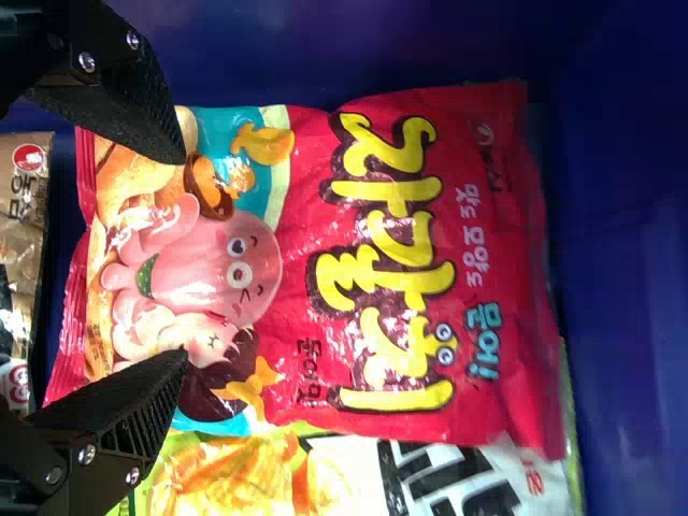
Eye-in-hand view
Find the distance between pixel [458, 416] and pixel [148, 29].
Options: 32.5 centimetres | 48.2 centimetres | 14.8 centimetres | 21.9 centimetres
21.9 centimetres
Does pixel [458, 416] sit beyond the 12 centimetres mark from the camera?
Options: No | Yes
Yes
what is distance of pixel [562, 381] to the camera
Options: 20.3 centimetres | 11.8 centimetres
20.3 centimetres
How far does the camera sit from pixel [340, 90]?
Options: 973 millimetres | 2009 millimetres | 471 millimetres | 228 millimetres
228 millimetres
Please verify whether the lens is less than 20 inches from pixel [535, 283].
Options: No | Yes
Yes
